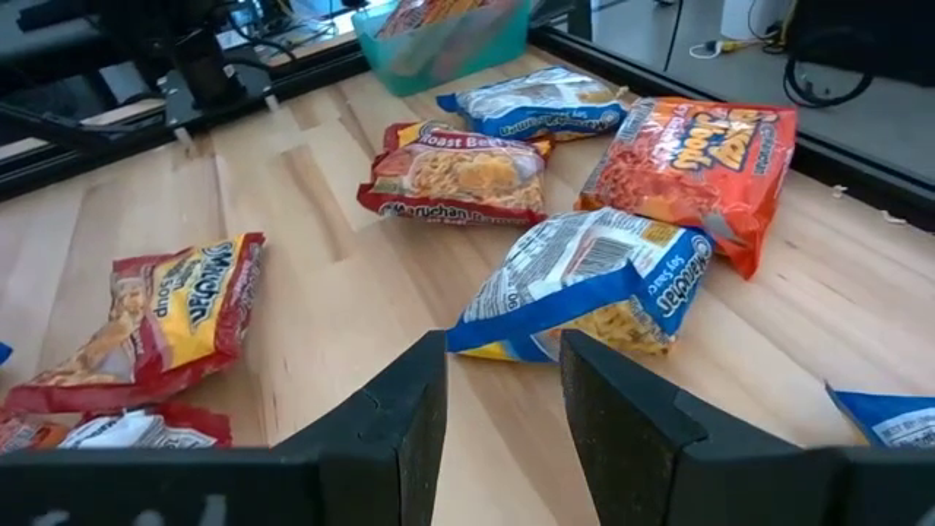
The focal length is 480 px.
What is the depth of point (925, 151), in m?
1.511
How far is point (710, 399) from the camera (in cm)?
22.6
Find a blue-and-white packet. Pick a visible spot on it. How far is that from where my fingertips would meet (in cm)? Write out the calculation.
Where the fingertips would meet: pixel (509, 346), depth ≈ 10.9 cm
Blue-and-white packet: pixel (586, 285), depth ≈ 21.5 cm
Ahead = object depth - fingertip depth = 21.5 - 10.9 = 10.6 cm
Right of the fingertips ≈ 4.5 cm
Down from the fingertips ≈ -0.9 cm
Total distance = sqrt(ahead^2 + right^2 + down^2) = sqrt(10.6^2 + 4.5^2 + (-0.9)^2) = 11.6 cm
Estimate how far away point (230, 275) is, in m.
0.310
